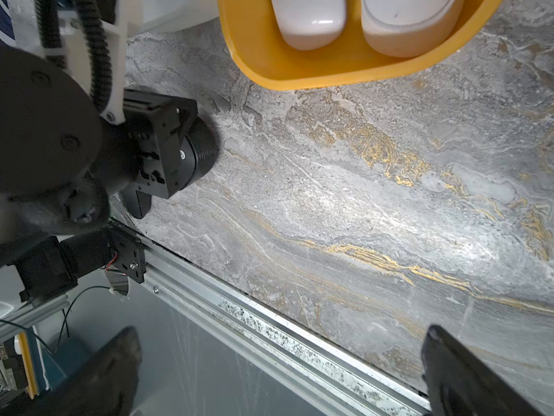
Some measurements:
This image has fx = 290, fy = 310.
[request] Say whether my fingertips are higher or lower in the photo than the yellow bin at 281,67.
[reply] Lower.
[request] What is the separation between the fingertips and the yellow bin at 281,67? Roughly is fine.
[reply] 17 cm.
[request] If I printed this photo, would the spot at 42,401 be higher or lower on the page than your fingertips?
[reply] Lower.
